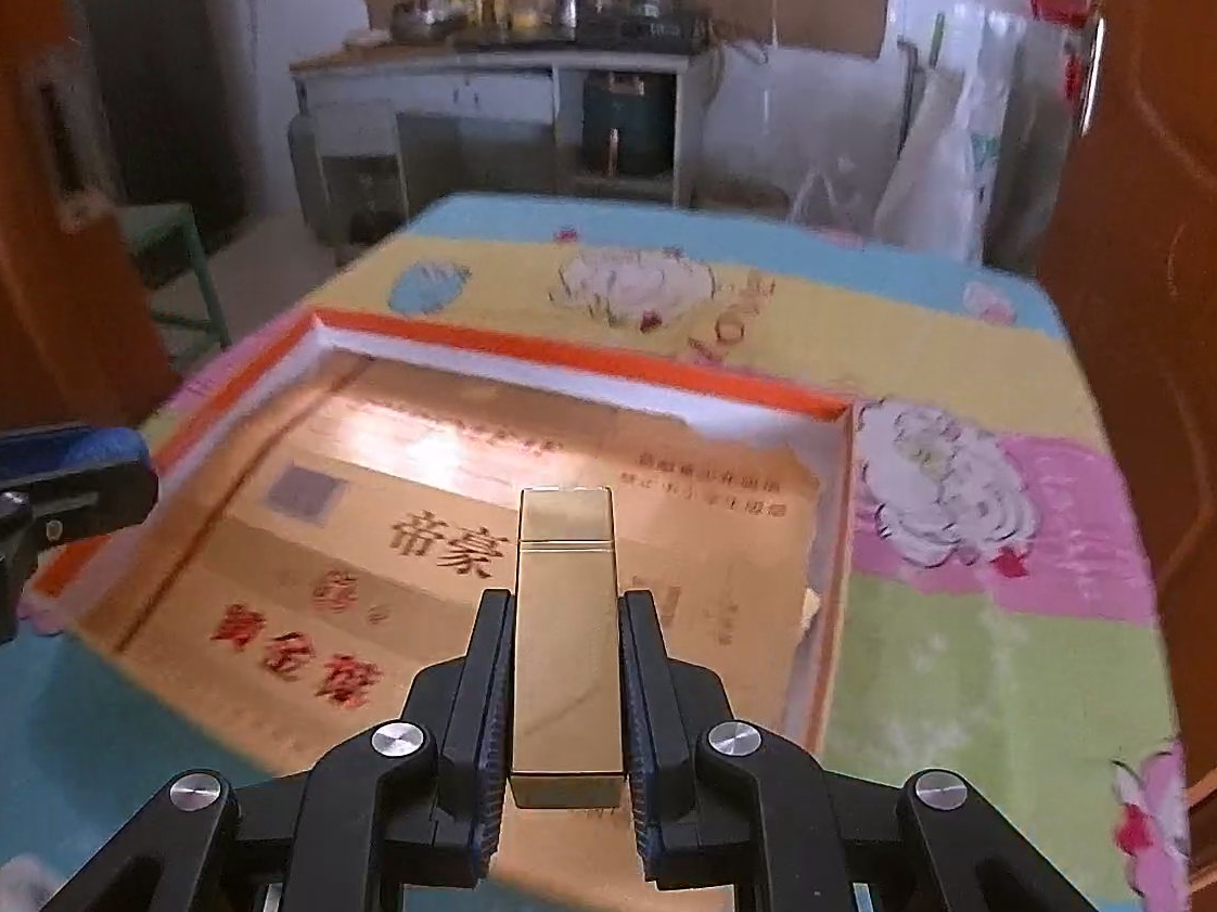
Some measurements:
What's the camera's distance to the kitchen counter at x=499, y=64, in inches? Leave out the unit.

60.5

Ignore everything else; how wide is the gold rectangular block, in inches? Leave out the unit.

0.7

